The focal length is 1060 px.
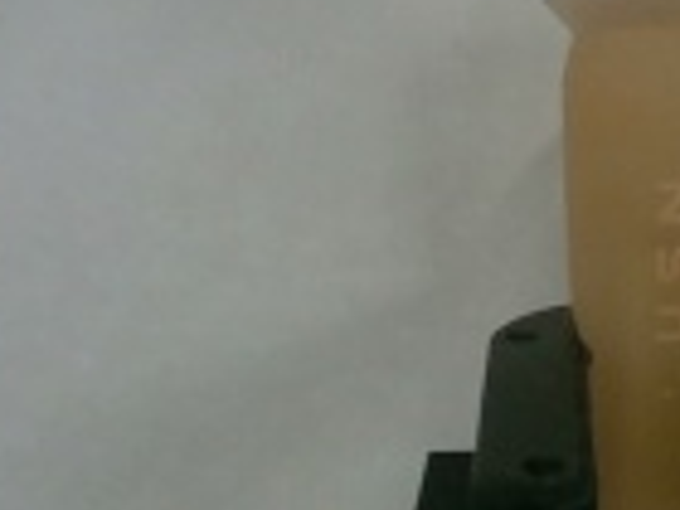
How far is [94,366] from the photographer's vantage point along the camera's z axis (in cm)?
12.8

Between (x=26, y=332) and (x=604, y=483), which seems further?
(x=26, y=332)

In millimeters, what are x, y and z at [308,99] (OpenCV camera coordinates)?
(-3, -17, 124)

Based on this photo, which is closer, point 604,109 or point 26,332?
point 604,109

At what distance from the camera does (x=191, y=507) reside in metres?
0.125

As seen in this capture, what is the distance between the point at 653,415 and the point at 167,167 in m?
0.067

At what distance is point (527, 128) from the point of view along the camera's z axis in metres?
0.119

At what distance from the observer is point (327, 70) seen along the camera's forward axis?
12.4cm

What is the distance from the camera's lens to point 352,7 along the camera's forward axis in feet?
0.405

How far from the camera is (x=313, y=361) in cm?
12.3

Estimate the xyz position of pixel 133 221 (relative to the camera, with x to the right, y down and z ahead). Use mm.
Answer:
(-22, -4, 128)

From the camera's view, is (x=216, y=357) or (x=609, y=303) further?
(x=216, y=357)

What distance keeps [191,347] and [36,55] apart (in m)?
0.037

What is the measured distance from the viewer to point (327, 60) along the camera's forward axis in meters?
0.124

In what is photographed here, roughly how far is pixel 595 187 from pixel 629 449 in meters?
0.022

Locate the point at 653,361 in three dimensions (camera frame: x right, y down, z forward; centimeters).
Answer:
(2.5, 0.8, 8.1)

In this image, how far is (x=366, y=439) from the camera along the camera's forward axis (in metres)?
0.122

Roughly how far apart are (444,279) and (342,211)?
1.4 cm

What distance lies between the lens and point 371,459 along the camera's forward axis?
0.399 ft

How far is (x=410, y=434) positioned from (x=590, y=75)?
5.5cm

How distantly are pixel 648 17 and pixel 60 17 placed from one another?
0.244 feet
